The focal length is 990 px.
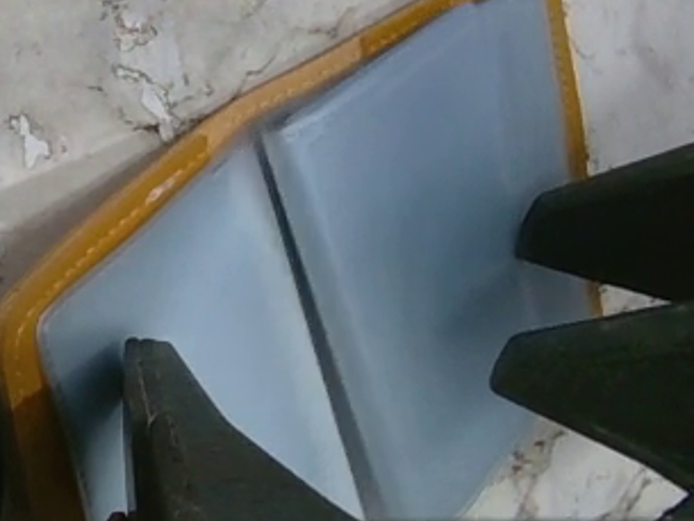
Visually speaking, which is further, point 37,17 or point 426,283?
point 426,283

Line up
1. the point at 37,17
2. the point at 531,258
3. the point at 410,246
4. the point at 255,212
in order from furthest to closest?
the point at 531,258 → the point at 410,246 → the point at 255,212 → the point at 37,17

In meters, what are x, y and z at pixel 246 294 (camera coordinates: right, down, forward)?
(-0.018, 0.006, 0.172)

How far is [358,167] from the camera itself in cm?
18.7

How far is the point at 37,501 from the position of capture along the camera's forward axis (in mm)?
133

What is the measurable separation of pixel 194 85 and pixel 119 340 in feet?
0.151

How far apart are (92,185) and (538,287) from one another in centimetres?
11.7

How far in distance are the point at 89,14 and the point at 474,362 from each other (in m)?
0.115

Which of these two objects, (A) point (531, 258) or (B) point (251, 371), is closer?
(B) point (251, 371)

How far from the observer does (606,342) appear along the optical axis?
17.3 centimetres

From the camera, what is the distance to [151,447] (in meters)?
0.099

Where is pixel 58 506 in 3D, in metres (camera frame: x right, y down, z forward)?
(-0.041, 0.035, 0.137)

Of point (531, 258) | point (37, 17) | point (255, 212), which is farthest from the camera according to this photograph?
point (531, 258)

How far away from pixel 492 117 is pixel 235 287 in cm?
7.6

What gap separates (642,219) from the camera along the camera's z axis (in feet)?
0.700

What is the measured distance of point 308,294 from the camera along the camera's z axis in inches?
7.34

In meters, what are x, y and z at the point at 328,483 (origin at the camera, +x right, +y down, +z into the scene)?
(-0.004, 0.043, 0.196)

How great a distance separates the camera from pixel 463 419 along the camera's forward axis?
22.2 cm

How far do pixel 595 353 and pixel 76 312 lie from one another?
8.5 centimetres

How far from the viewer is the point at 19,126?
141 millimetres

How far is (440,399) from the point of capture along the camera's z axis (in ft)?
0.702

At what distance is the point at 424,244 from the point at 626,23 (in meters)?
0.094

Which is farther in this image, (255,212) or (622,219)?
(622,219)
